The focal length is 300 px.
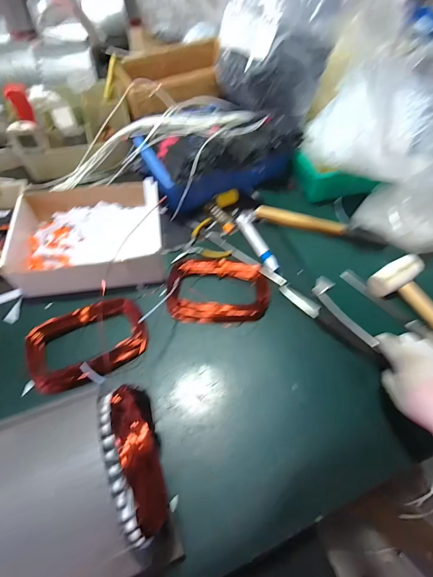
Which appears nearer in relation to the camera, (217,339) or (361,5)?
(217,339)

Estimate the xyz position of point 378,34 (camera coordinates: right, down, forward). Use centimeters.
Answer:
(37.8, -59.3, 71.5)

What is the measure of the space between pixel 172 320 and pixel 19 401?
245 mm

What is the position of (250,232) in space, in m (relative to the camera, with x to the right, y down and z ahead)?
(0.068, -0.111, 0.604)

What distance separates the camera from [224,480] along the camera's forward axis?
404 mm

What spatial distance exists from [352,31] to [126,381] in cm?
83.2

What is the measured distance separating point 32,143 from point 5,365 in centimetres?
42.7

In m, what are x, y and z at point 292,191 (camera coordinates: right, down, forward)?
(0.170, -0.216, 0.681)

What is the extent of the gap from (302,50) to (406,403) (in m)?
0.615

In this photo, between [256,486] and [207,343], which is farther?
[207,343]

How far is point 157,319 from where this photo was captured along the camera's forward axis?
503 mm

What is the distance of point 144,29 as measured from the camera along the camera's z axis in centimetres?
107.9

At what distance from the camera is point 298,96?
611 mm

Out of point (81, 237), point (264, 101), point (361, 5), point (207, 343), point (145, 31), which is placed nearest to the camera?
point (207, 343)

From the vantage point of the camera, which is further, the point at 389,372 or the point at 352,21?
the point at 352,21

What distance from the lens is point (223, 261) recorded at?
0.560m

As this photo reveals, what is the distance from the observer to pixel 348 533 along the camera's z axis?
0.983 m

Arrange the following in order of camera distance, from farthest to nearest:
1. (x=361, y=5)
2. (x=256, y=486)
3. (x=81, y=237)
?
(x=361, y=5) → (x=81, y=237) → (x=256, y=486)

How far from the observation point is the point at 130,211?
0.585 meters

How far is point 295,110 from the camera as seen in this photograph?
0.625 meters

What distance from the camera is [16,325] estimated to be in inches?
19.96

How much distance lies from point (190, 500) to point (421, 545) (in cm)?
109.2

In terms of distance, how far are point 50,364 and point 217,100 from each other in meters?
0.618
